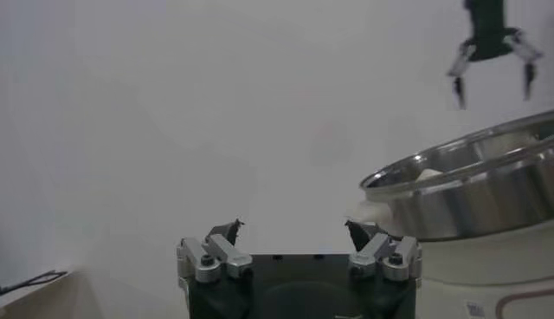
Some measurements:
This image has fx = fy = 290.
does the spot at pixel 41,232 sit closer to the lens than the spot at pixel 456,115 does Answer: yes
Depth to the spot at pixel 24,161, please. [inches] Tell me briefly. Answer: I'd say 26.0 inches.
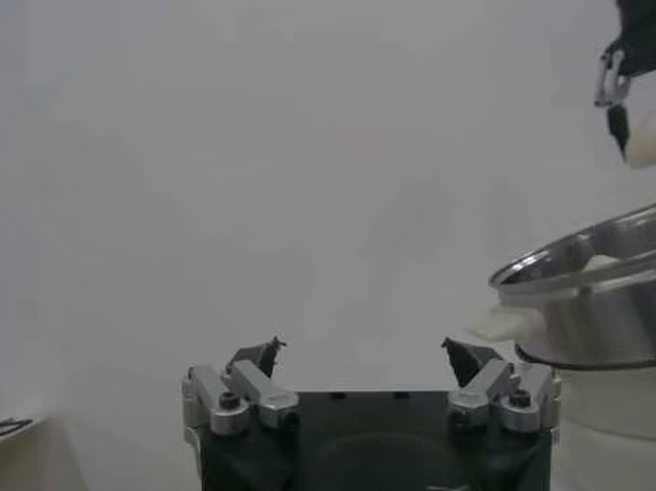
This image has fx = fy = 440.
does the spot at pixel 544,290 sit closer to the lens than the spot at pixel 328,328 does Answer: yes
Depth to the spot at pixel 10,348, please. [inches] Tell me briefly. Answer: I'd say 26.8 inches.
